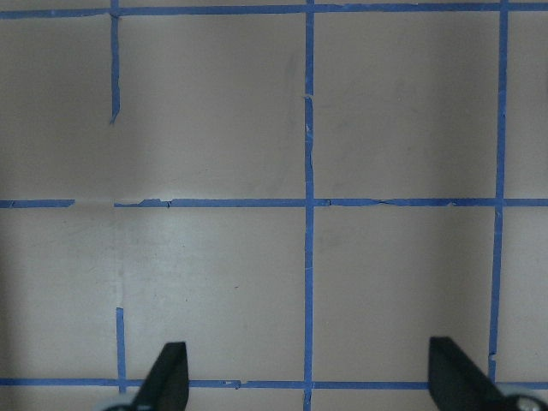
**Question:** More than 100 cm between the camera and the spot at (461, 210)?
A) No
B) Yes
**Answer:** A)

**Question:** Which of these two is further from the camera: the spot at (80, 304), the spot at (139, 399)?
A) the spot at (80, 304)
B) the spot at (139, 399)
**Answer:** A)

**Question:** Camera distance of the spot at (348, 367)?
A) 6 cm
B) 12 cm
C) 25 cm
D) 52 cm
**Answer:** D)

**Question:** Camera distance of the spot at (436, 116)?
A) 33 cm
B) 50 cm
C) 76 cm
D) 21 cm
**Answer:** B)

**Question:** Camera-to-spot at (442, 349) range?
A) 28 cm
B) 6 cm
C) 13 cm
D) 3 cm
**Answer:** C)

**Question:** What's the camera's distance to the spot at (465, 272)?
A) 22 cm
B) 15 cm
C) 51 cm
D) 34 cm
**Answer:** C)

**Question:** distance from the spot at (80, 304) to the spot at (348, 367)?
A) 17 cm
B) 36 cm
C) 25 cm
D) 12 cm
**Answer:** B)

